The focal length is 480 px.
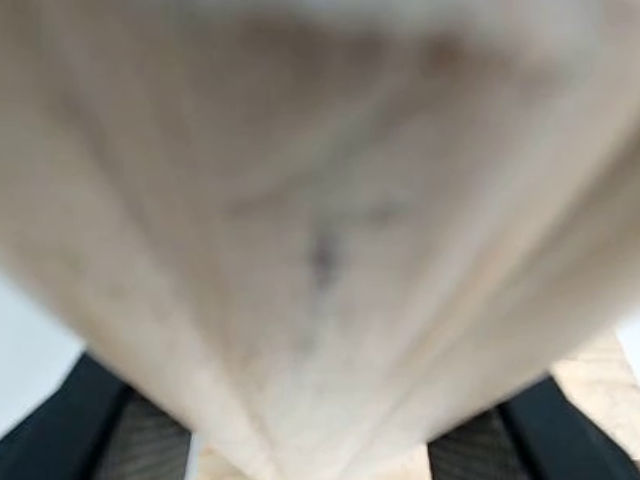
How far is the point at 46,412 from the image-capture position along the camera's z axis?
0.058 meters

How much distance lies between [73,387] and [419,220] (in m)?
0.050

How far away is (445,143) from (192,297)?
0.108ft

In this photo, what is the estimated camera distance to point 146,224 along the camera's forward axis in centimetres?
5.0

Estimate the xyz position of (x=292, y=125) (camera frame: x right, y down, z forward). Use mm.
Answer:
(-3, -10, 46)

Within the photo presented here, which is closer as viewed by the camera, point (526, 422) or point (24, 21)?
point (24, 21)

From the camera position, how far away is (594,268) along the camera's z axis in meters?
0.053

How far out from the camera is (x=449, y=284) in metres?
0.055

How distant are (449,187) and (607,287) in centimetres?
2.3

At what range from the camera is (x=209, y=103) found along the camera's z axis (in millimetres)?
44

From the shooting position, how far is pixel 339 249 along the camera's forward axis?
5.3cm

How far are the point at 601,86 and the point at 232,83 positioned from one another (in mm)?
30

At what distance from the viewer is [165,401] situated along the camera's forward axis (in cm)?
6.9

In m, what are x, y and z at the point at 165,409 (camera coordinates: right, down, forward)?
(-0.024, 0.026, 0.070)

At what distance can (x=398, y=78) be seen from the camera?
43 millimetres

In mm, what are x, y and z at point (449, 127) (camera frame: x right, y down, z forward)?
(11, -10, 45)

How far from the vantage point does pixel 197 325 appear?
0.195ft

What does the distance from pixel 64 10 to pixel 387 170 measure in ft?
0.099
